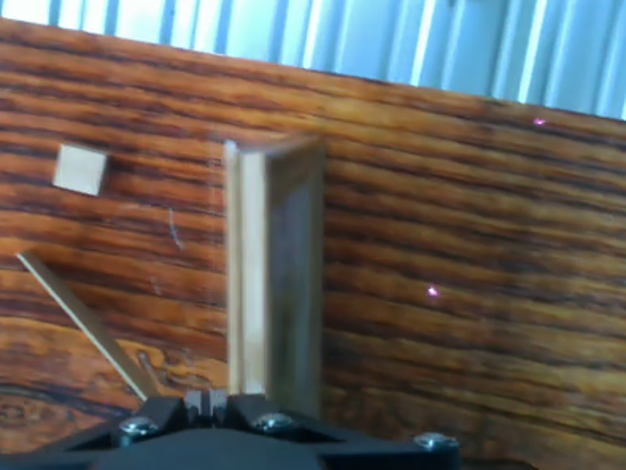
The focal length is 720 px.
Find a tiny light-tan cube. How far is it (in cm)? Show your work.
Location: (81, 159)
Endpoints: (58, 164), (103, 174)
Apparent size = √((103 − 58)² + (174 − 164)²) = 46 px
Real size ≈ 3.1 cm
Distance from the camera = focal length × real size ÷ apparent size = 720 × 3.1 ÷ 46 = 48.5 cm
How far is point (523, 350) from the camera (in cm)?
54.8
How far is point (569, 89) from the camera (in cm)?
52.8
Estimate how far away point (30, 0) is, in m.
0.51
